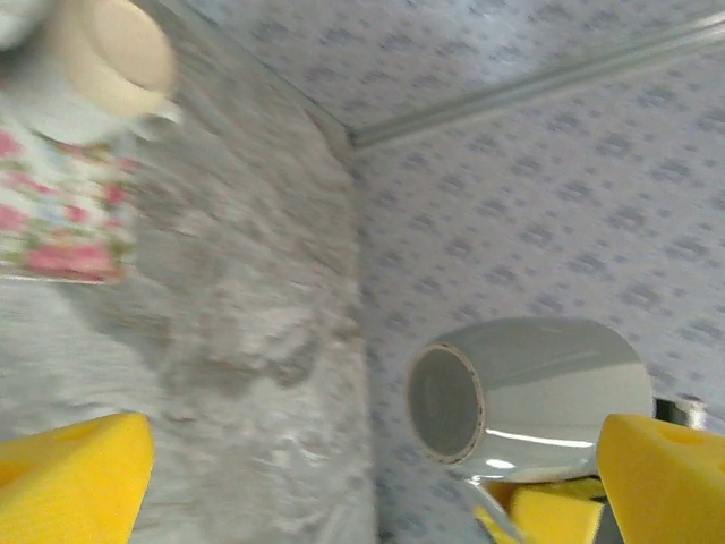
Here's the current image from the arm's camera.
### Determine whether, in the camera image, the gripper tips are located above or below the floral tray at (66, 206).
In the camera image, the gripper tips are below the floral tray at (66, 206).

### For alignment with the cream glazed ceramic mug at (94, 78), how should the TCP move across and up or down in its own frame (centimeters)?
You'd move 18.7cm to the left and 6.2cm up.

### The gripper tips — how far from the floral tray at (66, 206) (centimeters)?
The gap is 36.3cm.

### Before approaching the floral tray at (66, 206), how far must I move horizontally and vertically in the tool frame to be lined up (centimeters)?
The gripper should go 24.4cm to the left and 3.2cm down.

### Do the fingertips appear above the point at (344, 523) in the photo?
Yes.

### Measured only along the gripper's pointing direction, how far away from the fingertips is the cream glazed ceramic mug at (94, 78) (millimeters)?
About 250mm along the axis.

